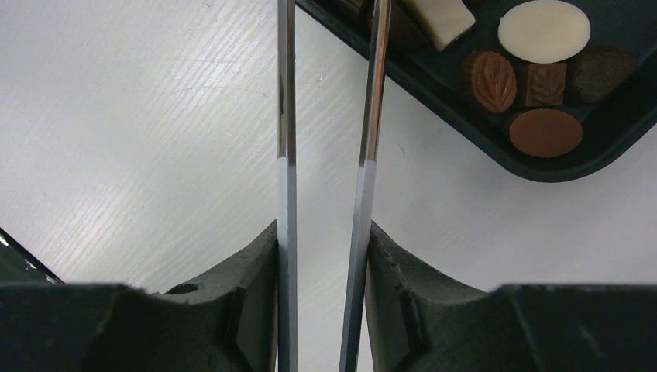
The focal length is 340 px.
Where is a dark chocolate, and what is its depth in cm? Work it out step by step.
Pixel: (600, 67)
Opposite edges: (601, 46), (601, 100)
Size in the image = 100 − 46 = 54 px
Real size ≈ 2.6 cm
Distance from the camera = focal length × real size / size in the image = 340 × 2.6 / 54 = 16.4 cm
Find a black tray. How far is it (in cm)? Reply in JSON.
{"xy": [617, 120], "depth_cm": 16.5}
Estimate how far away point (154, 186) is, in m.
0.227
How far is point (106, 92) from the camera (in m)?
0.213
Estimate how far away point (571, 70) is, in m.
0.163
